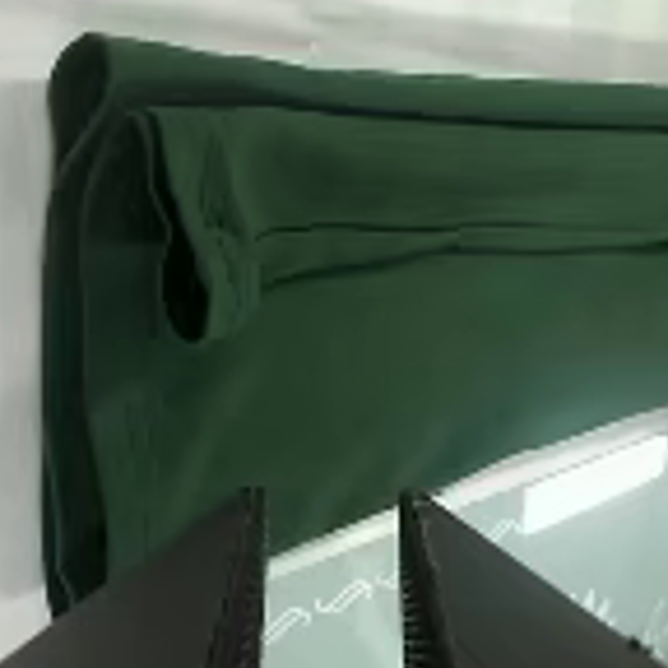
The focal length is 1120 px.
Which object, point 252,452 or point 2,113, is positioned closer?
point 2,113

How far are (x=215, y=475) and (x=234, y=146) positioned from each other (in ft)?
0.31

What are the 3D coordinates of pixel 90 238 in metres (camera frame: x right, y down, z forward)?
(-0.060, -0.023, 0.275)

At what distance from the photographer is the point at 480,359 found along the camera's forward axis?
422 mm

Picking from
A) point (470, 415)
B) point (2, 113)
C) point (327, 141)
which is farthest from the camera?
point (470, 415)

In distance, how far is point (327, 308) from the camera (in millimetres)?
351

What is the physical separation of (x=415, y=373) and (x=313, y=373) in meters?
0.05

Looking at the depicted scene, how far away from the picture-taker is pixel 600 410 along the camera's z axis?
0.52m

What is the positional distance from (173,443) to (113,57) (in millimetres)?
105

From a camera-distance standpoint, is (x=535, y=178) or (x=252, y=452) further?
(x=535, y=178)

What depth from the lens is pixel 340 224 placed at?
1.146ft

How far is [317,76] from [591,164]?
17.1cm

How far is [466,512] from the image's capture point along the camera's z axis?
446mm

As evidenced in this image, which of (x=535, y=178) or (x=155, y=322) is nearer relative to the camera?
(x=155, y=322)

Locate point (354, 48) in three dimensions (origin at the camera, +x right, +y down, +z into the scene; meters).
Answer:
(0.006, -0.086, 0.338)

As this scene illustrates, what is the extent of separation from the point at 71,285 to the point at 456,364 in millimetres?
177

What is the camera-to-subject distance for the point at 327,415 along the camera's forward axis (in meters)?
0.36

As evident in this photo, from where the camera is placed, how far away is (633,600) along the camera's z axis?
0.60 meters

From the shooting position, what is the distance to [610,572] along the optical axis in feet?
1.86

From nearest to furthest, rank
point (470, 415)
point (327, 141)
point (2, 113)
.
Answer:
point (2, 113)
point (327, 141)
point (470, 415)

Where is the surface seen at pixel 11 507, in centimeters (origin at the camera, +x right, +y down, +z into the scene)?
(-7.9, 4.3, 27.4)

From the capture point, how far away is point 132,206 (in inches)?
11.10
